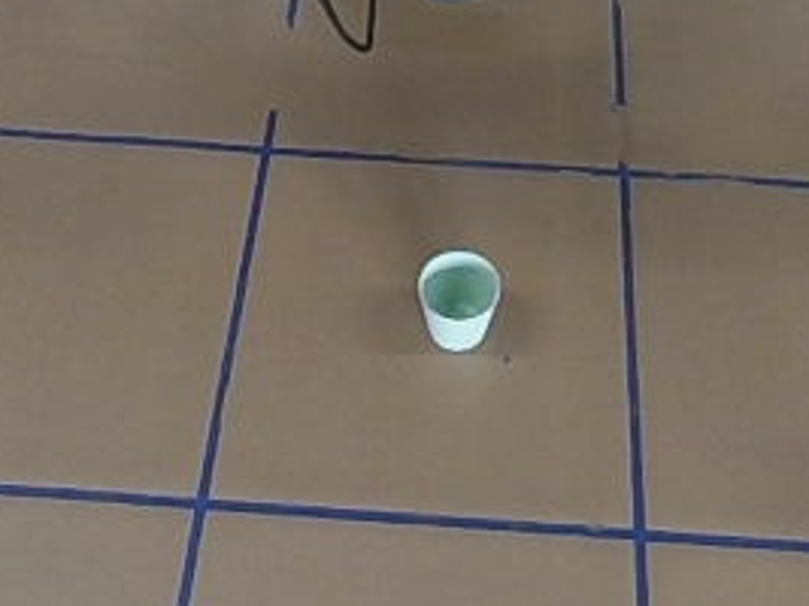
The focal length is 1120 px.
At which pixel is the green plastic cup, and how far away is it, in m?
(459, 289), 1.118 m
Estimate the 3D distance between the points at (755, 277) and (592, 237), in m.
0.17
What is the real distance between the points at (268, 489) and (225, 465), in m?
0.05
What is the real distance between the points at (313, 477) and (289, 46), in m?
0.54
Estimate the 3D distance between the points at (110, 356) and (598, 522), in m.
0.50
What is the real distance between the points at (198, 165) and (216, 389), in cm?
27.1
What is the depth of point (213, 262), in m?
1.17
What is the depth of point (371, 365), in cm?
109.8
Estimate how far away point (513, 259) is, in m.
1.18
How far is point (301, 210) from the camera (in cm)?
121.1
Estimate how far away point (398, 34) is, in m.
1.35
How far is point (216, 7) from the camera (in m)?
1.38
